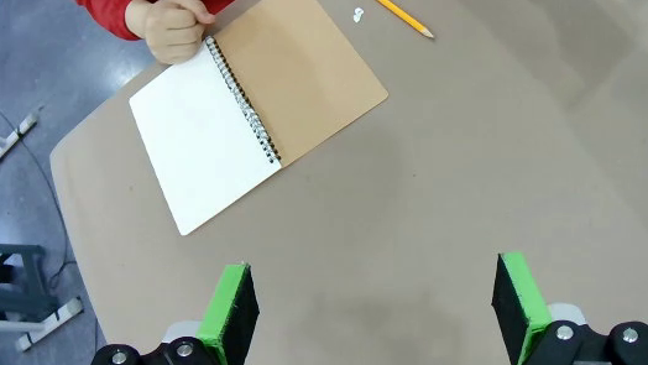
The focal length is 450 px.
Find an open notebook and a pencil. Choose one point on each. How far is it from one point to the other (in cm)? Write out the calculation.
Open notebook: pixel (252, 100), depth: about 51.1 cm
Pencil: pixel (380, 0), depth: about 50.1 cm
Gap across the image: about 18.7 cm
Depth gap = 51.1 - 50.1 = 1.0 cm
Distance = sqrt(gap across the image^2 + depth gap^2) = sqrt(18.7^2 + 1.0^2) = 18.7 cm
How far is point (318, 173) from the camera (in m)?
0.460
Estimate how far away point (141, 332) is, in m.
0.456
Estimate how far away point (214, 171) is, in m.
0.492
